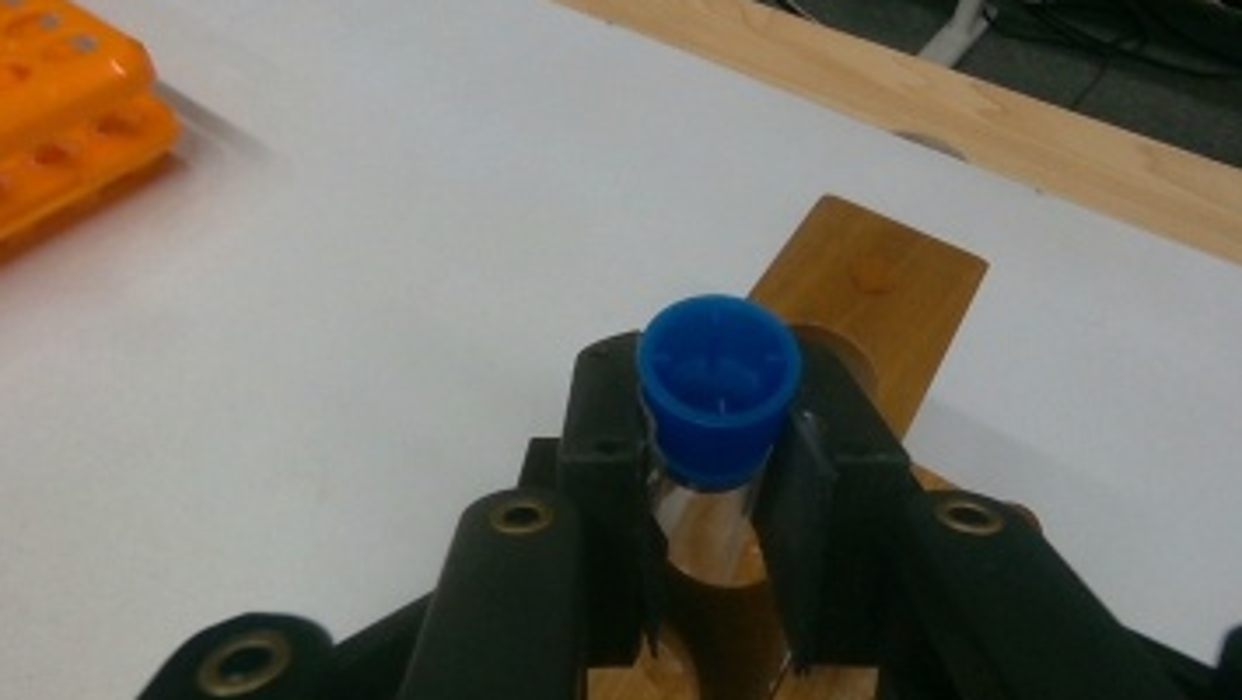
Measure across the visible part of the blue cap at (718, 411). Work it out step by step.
Real size ≈ 2.2 cm
Edge pixels: (718, 295), (718, 488)
Size in pixels = 488 - 295 = 193 px
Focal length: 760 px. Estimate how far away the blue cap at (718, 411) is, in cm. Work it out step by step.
Distance from the camera = focal length * real size / size in pixels = 760 * 2.2 / 193 = 8.7 cm
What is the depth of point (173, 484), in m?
0.204
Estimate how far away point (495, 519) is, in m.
0.070
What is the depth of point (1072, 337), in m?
0.246
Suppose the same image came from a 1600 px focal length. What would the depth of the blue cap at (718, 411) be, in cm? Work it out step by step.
Distance from the camera = focal length * real size / size in pixels = 1600 * 2.2 / 193 = 18.2 cm
